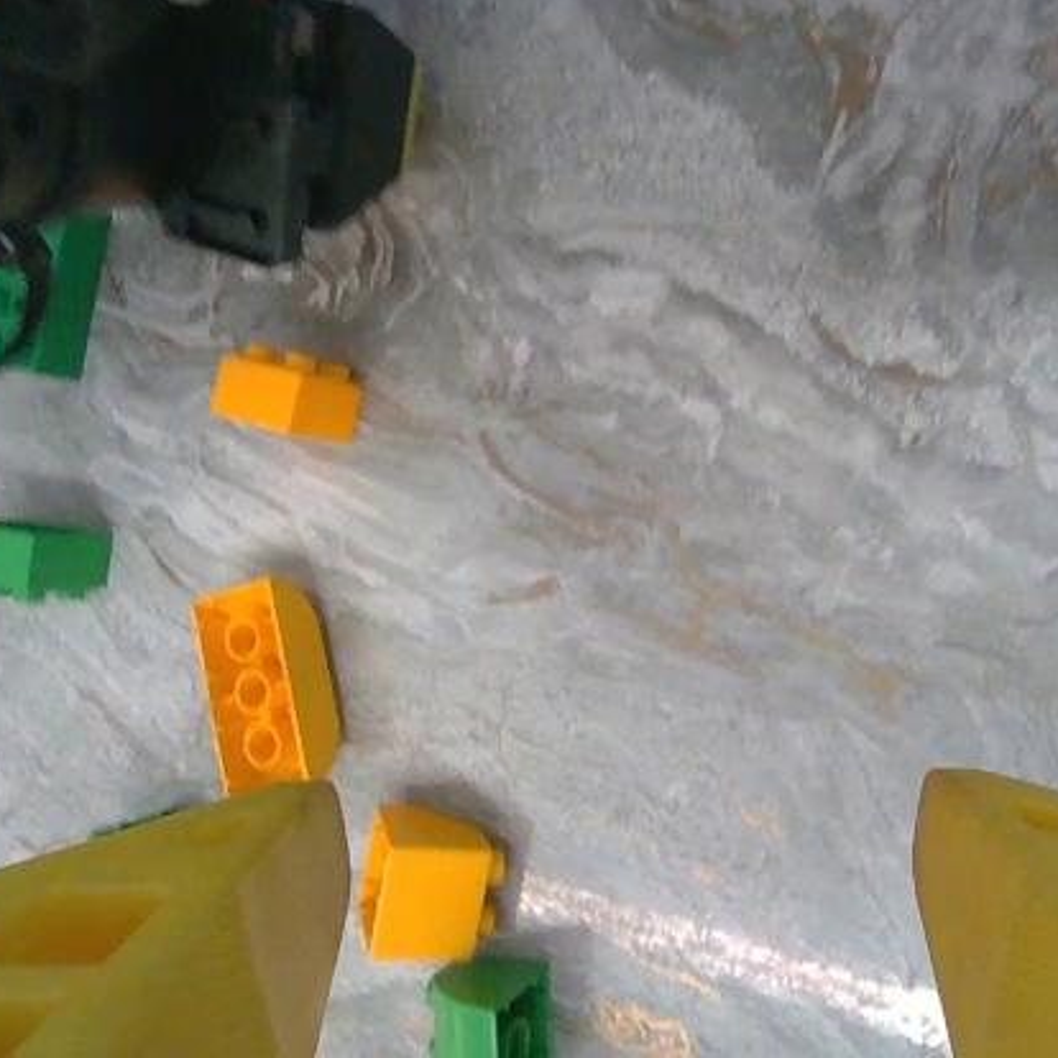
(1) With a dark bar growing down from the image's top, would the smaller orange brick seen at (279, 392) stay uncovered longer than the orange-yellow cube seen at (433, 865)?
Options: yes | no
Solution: no
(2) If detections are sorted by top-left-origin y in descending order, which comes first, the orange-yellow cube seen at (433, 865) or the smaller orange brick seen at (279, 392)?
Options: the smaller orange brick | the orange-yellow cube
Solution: the orange-yellow cube
